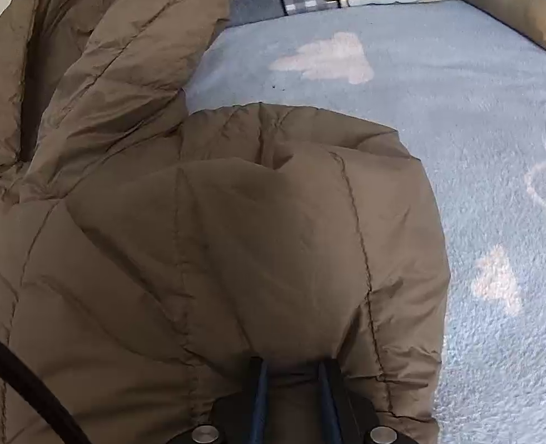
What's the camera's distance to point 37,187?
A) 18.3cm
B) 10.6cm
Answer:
A) 18.3cm
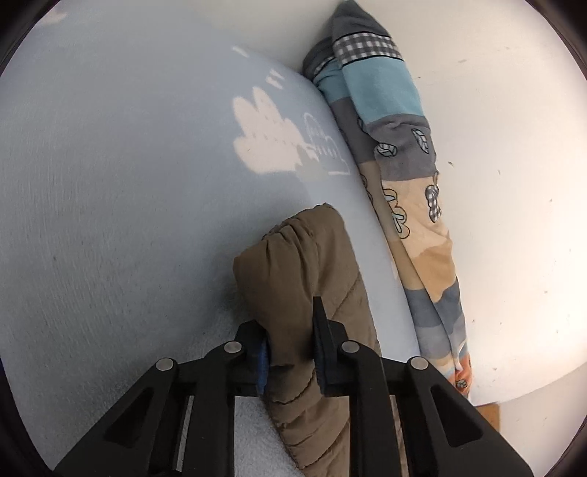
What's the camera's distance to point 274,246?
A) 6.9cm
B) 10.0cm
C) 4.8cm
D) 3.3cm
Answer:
B) 10.0cm
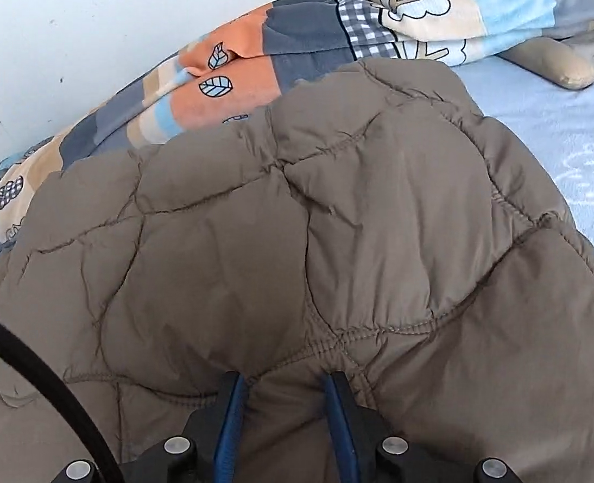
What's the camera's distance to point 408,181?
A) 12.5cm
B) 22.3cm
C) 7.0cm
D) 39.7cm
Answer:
A) 12.5cm
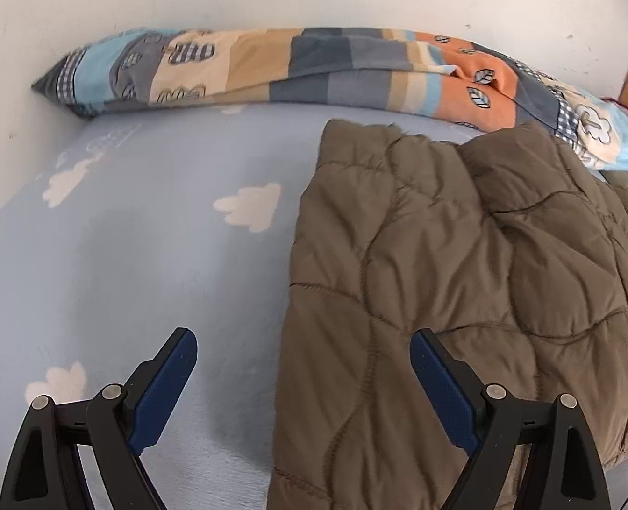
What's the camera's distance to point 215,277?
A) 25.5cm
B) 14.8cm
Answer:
A) 25.5cm
